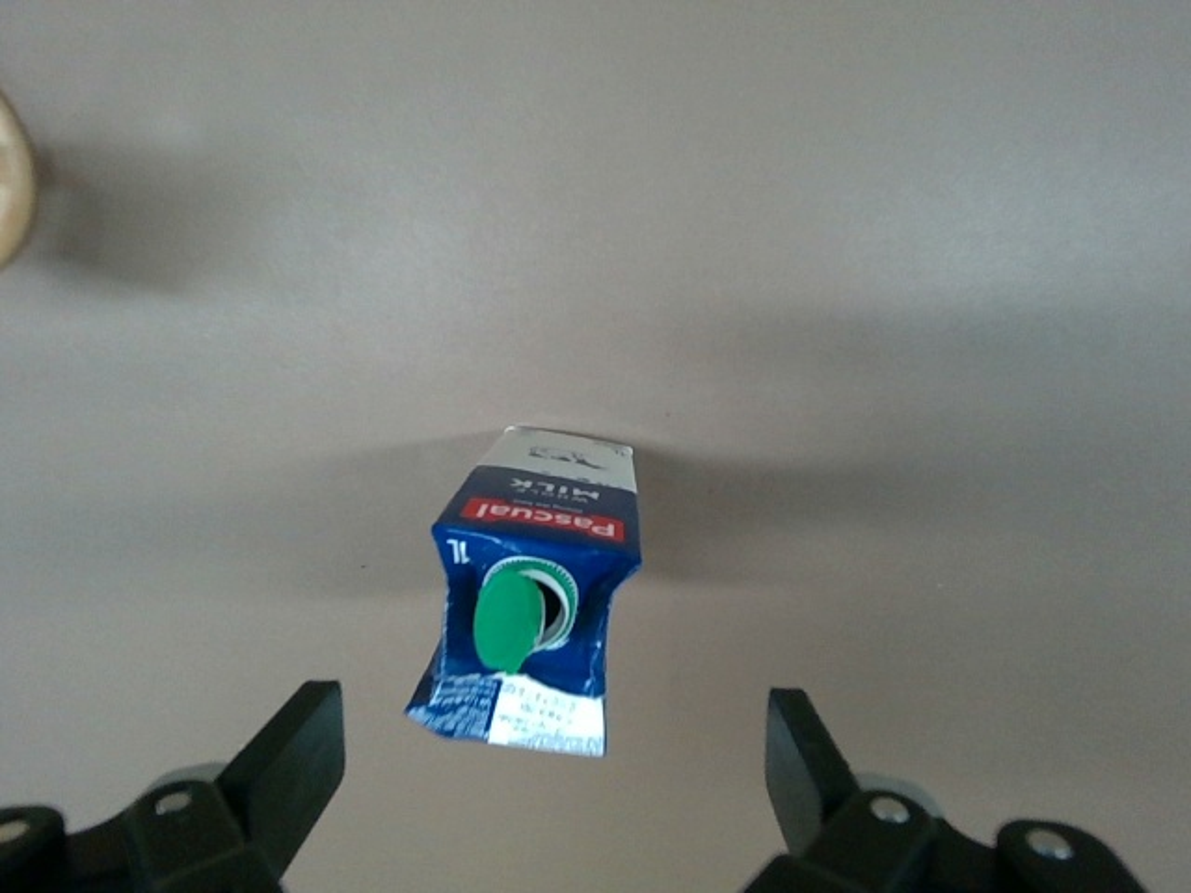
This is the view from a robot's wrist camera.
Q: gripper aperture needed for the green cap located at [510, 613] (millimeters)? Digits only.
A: 22
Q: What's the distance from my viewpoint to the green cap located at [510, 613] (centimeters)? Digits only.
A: 22.6
